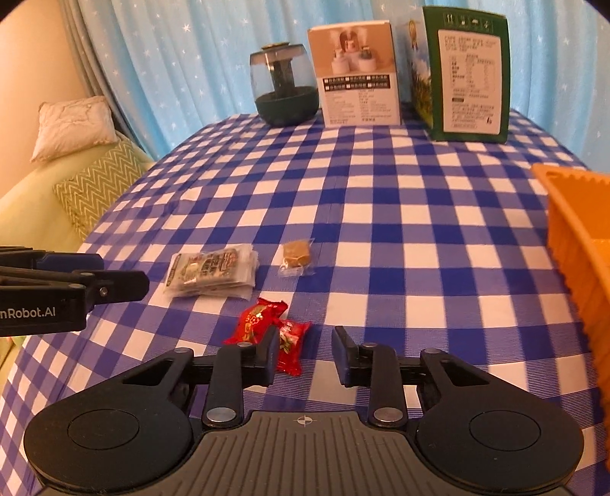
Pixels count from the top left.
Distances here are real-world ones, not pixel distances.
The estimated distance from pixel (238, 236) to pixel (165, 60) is 105.6 cm.
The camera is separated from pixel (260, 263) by 24.7 cm.
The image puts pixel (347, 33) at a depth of 32.9 cm.
